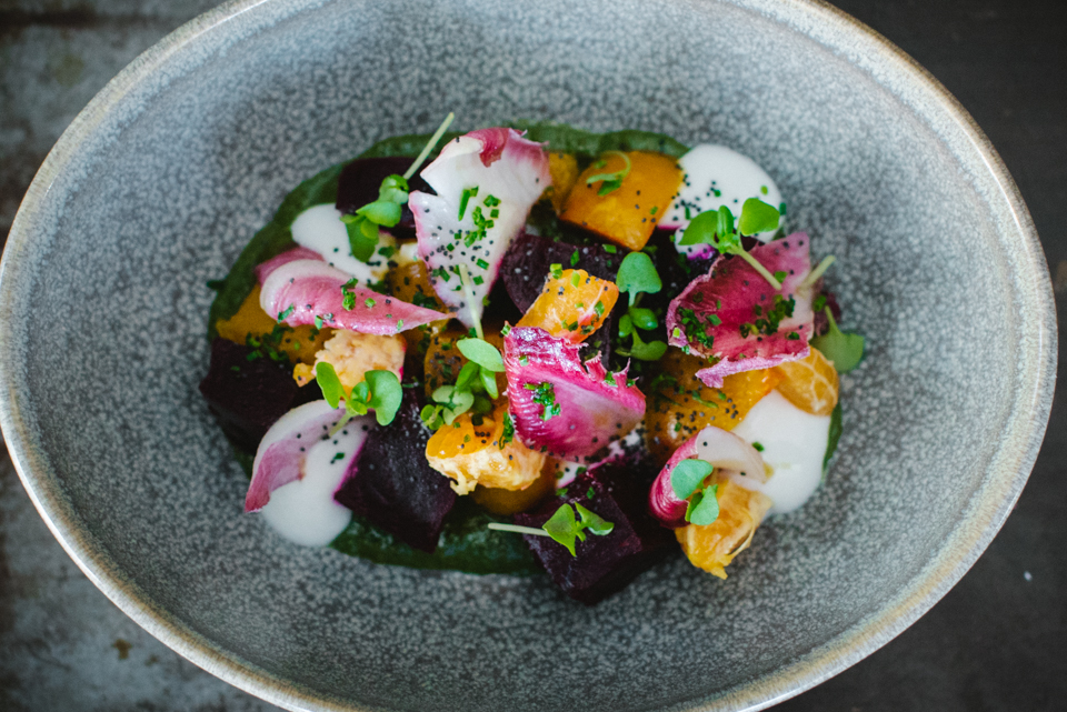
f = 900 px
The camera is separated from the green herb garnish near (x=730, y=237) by 18.5 cm.
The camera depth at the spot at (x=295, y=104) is 20.7 cm.
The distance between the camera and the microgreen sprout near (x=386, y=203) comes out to 19.2 cm.
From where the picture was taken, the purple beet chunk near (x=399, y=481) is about 19.0 cm away.
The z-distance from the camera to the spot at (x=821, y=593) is 19.3 cm.
